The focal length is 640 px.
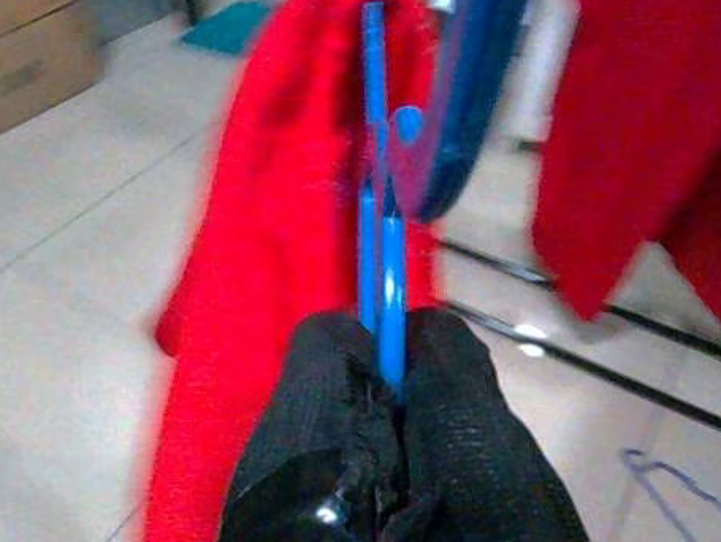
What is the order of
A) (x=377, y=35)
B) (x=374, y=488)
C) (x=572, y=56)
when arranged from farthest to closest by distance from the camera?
(x=572, y=56) → (x=377, y=35) → (x=374, y=488)

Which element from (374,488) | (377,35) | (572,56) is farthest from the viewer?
(572,56)

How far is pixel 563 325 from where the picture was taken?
110.1cm

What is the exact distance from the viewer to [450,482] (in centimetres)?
6.2

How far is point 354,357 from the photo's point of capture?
0.253 feet

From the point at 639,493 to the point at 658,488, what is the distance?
1.15 inches

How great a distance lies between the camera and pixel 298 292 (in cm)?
13.7

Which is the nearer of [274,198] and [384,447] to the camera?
[384,447]

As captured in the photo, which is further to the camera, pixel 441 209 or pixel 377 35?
pixel 377 35

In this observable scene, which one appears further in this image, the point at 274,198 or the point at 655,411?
the point at 655,411

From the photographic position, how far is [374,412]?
0.069 meters

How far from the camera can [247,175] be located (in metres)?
0.145

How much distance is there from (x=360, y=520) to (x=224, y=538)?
0.014m

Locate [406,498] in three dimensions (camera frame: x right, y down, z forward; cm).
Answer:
(0.4, 2.3, 6.5)

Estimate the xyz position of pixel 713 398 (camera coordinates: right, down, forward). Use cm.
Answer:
(53.3, 19.3, 100.5)

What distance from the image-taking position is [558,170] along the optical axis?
2.928 ft

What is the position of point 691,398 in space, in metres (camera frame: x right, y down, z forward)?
(0.500, 0.193, 1.005)

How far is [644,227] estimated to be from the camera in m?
0.818

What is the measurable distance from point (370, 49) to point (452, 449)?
96mm

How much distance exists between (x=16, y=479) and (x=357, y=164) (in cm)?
93.2

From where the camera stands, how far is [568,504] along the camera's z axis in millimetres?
63
